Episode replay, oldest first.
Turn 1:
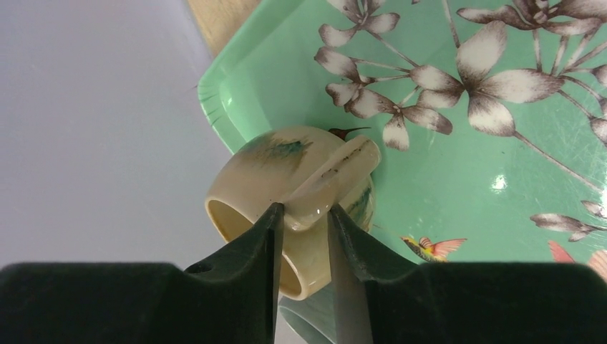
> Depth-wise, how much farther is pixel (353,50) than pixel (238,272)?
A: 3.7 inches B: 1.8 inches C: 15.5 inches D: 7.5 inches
A
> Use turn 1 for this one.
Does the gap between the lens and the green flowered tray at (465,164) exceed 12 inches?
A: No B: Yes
A
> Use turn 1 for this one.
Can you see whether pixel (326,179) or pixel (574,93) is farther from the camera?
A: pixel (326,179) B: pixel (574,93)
A
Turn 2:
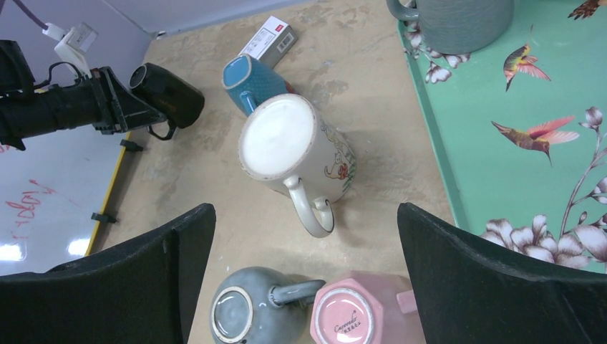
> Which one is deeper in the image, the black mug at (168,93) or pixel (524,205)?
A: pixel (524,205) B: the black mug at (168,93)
B
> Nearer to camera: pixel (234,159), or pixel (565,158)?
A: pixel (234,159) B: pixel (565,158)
B
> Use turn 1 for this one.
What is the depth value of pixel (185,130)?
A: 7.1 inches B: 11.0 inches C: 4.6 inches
B
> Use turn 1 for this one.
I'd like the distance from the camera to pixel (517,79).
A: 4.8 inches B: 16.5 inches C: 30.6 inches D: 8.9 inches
A
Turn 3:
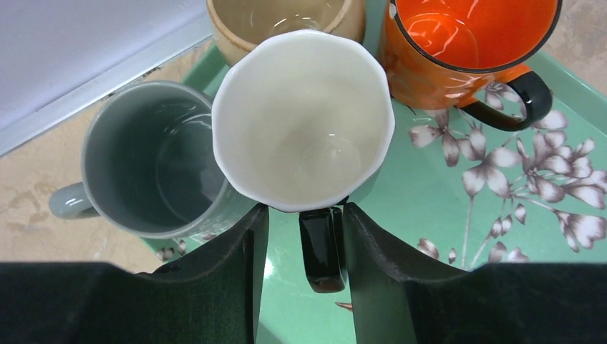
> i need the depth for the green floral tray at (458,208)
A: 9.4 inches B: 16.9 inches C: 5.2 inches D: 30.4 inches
A
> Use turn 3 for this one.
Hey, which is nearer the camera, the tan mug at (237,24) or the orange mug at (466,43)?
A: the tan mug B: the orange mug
A
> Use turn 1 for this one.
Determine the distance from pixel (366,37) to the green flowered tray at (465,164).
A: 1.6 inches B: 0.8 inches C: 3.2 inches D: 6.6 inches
C
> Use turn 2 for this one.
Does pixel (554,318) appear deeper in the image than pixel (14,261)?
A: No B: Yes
A
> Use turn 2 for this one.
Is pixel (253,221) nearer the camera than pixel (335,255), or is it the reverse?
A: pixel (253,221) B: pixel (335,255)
B
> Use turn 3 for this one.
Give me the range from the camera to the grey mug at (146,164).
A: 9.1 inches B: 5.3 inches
A
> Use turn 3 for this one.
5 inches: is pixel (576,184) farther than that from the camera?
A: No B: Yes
B
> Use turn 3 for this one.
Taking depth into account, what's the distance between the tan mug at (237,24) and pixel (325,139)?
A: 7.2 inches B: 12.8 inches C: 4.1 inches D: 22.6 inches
C
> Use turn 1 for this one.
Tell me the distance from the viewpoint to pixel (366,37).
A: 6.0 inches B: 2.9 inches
A
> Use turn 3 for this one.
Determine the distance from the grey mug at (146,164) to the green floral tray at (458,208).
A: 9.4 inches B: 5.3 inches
A
